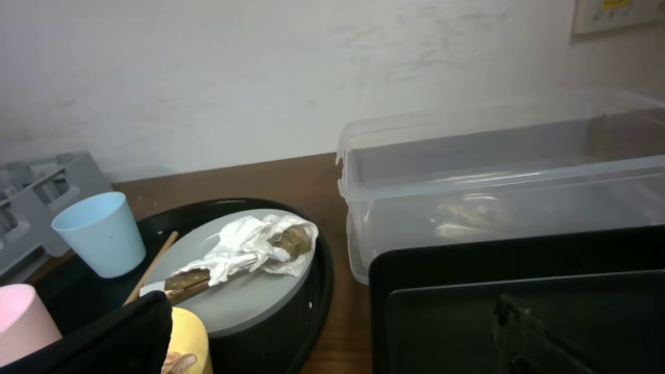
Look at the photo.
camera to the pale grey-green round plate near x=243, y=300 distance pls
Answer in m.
Estimated at 0.335 m.
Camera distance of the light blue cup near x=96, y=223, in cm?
It's 35.9 cm away.
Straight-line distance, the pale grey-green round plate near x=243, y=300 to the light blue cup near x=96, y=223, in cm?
Just about 18.2 cm.
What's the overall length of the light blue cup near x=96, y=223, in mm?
102 mm, roughly.
